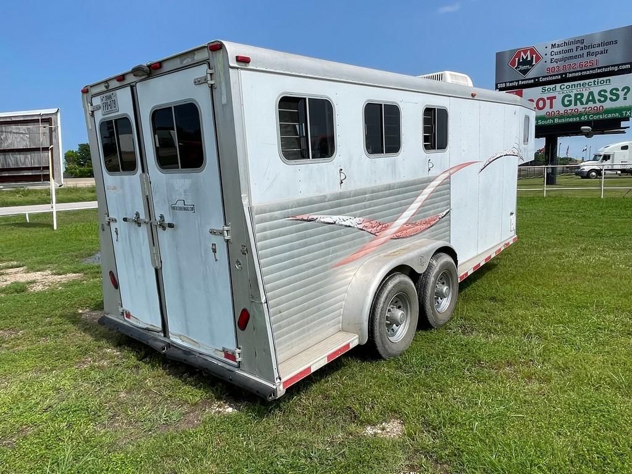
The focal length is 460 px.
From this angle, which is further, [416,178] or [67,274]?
[67,274]

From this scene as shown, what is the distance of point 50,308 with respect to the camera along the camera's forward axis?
6.24m

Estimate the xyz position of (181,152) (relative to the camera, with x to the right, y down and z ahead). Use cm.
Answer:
(-105, -67, 360)

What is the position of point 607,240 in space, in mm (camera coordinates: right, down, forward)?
(5703, 67, 8984)

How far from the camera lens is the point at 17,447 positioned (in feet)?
10.8

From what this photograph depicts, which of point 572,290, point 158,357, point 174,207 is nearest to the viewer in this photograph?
point 174,207

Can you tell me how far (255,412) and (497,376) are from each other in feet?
6.82

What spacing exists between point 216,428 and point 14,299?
495 centimetres

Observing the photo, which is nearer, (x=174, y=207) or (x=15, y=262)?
(x=174, y=207)

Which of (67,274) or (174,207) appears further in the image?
(67,274)

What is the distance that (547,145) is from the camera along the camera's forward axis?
33.8m

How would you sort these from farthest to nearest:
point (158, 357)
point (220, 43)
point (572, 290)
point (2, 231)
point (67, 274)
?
point (2, 231) → point (67, 274) → point (572, 290) → point (158, 357) → point (220, 43)

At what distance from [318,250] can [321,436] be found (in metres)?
1.41

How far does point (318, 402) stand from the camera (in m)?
3.70

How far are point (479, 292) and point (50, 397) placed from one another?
5135 mm

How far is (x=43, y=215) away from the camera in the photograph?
58.4ft

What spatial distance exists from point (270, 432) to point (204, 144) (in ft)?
7.13

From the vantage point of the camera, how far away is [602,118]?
98.8 feet

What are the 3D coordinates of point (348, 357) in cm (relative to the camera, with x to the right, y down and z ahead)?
(31, 116, 445)

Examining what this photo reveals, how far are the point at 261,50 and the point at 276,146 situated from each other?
673mm

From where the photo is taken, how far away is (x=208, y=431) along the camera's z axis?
3385 millimetres

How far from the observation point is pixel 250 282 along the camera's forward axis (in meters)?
3.30

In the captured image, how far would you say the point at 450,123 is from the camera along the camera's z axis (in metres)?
5.49
